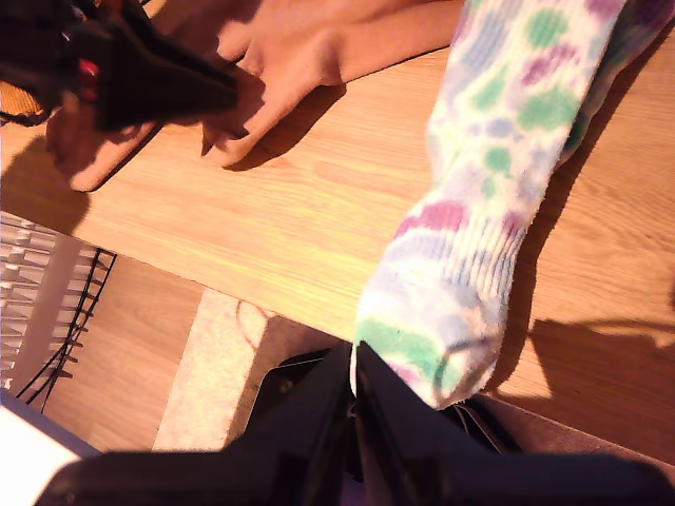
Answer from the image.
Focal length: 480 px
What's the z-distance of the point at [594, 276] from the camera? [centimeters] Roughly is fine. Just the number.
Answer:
25
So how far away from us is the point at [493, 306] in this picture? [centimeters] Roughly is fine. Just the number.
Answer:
22
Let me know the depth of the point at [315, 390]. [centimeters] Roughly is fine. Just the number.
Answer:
10
